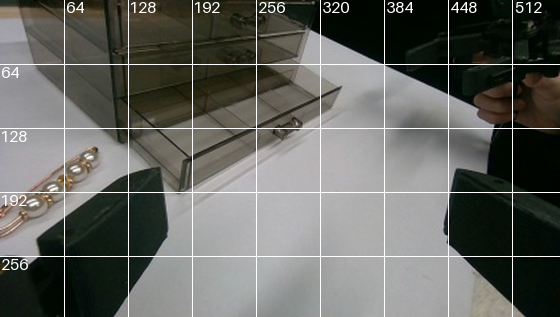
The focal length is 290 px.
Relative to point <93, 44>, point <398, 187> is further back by 9.3 cm.
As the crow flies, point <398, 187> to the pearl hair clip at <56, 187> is 26.3 cm.
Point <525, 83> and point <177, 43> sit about 33.2 cm from each other.
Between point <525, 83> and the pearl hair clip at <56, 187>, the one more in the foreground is the pearl hair clip at <56, 187>.
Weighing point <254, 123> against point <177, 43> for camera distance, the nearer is point <177, 43>.
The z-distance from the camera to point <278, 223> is 19.9 cm.
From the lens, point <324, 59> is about 48.1 cm away.
